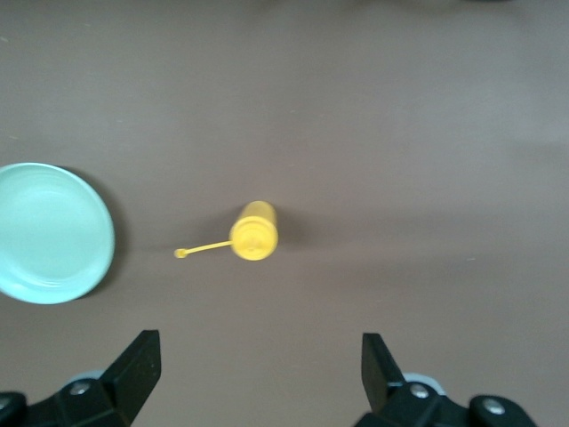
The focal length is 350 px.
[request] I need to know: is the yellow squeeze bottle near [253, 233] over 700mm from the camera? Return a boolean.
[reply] False
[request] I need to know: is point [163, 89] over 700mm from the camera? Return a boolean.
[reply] False
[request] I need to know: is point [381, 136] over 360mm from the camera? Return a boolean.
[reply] True
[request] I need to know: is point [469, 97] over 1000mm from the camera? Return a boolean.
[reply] False
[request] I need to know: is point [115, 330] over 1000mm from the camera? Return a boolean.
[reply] False
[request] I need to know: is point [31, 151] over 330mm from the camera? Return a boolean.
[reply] True
